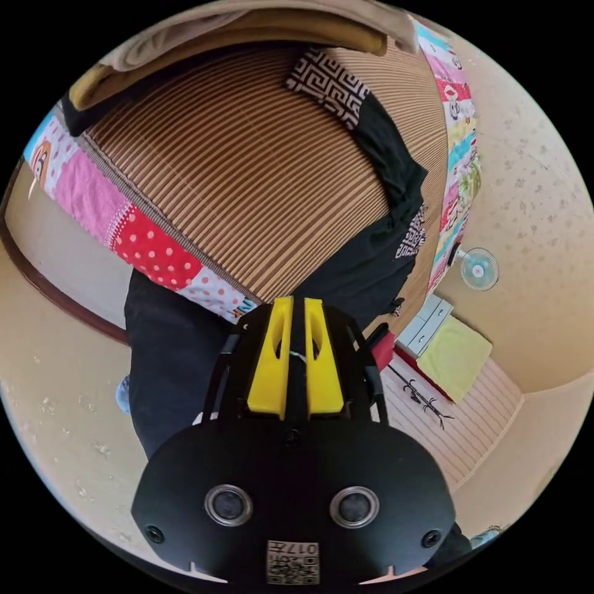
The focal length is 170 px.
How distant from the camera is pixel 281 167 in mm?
223

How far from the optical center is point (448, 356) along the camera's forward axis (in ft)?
6.124

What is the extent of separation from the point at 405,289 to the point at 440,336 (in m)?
1.954

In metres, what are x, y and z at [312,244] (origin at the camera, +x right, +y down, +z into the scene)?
(0.024, -0.115, 0.331)

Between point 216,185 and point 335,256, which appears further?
point 335,256

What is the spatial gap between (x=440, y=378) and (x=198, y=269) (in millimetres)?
2845

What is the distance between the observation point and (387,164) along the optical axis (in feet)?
0.992

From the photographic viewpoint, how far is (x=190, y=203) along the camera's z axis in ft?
0.609

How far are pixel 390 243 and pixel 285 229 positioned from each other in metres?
0.391

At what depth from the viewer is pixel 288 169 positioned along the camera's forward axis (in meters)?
0.228

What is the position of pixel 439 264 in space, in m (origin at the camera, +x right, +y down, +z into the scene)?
(1.119, -0.310, 1.113)

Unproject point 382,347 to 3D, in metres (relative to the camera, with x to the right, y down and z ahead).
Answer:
(0.464, 0.249, 0.905)

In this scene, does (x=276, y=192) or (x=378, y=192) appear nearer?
(x=276, y=192)

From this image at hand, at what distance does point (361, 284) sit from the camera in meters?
0.533

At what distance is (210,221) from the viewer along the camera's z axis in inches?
8.45

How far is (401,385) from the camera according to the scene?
222.4 centimetres

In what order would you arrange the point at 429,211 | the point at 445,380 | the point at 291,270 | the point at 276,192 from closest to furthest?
the point at 276,192 < the point at 291,270 < the point at 429,211 < the point at 445,380

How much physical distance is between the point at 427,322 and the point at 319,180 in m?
2.557

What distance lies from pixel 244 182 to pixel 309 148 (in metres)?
0.124

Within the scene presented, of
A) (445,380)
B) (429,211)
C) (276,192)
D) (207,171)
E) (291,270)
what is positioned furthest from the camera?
(445,380)

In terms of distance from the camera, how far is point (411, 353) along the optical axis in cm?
210.8

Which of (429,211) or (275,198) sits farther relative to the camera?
(429,211)

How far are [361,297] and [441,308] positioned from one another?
2.343 metres
